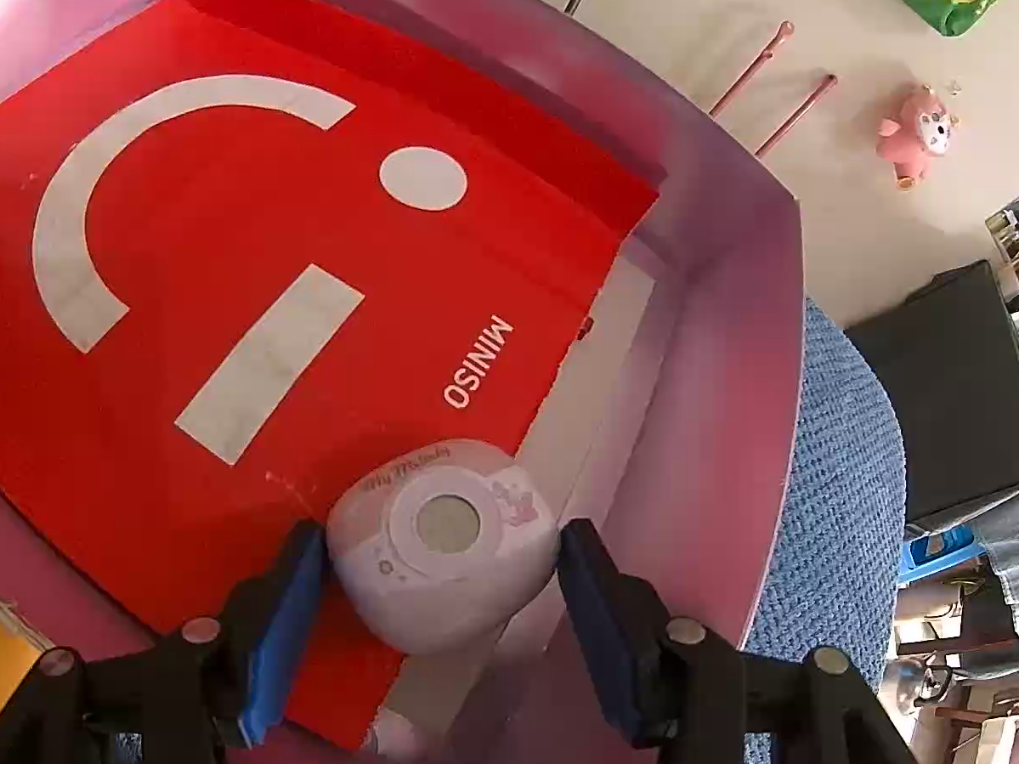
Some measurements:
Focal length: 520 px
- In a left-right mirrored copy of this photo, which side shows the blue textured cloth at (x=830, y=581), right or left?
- left
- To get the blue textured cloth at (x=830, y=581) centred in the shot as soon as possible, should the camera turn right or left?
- right
